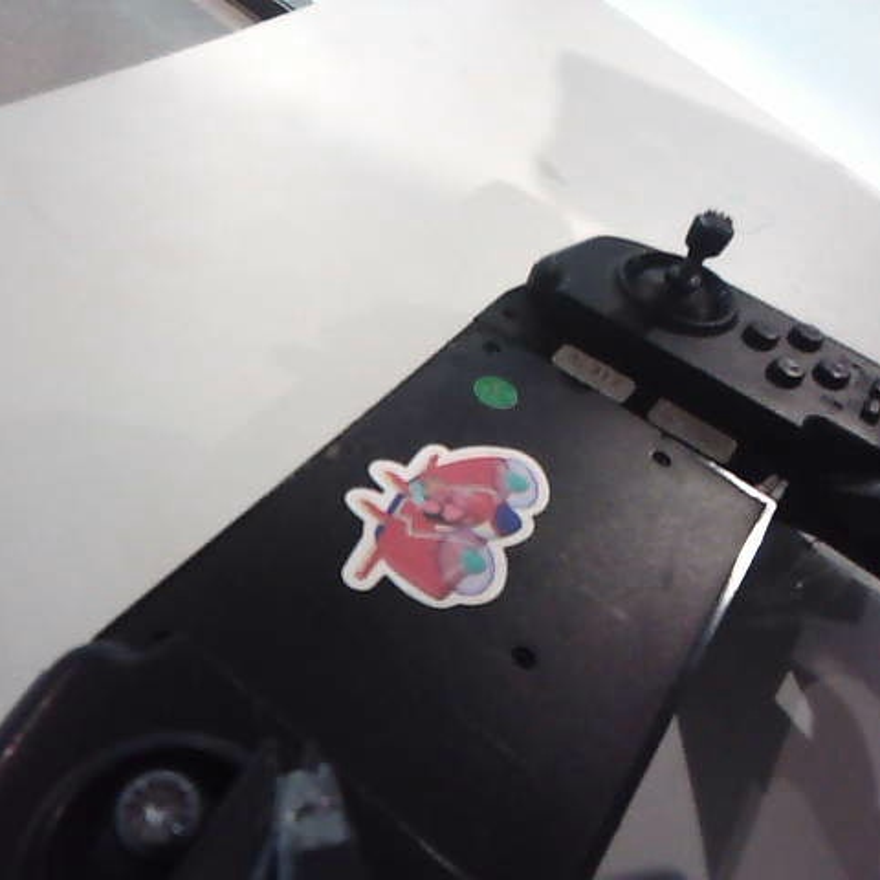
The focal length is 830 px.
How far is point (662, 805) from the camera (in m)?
0.170
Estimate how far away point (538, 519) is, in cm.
16.6
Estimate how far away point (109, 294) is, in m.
0.206
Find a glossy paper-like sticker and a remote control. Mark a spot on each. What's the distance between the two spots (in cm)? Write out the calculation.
Glossy paper-like sticker: pixel (448, 521), depth ≈ 16.0 cm
Remote control: pixel (532, 607), depth ≈ 15.2 cm
Difference across the image ≈ 2.1 cm
Depth difference = 16.0 - 15.2 = 0.8 cm
Straight-line distance = sqrt(difference across the image^2 + depth difference^2) = sqrt(2.1^2 + 0.8^2) = 2.2 cm
